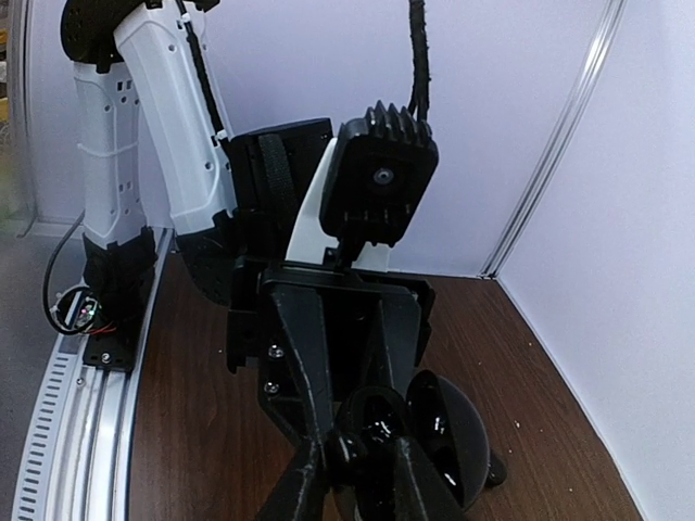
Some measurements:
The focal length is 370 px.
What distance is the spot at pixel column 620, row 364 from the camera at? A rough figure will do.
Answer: That's 52 cm.
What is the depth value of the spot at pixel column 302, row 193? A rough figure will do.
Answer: 22 cm, roughly.
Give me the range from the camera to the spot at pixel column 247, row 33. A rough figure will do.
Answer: Close to 46 cm.
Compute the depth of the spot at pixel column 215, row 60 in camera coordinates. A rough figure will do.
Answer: Roughly 47 cm from the viewpoint.
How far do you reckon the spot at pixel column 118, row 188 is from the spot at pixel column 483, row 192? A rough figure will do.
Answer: Around 68 cm, point to point.
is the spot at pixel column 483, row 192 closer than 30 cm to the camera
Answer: no
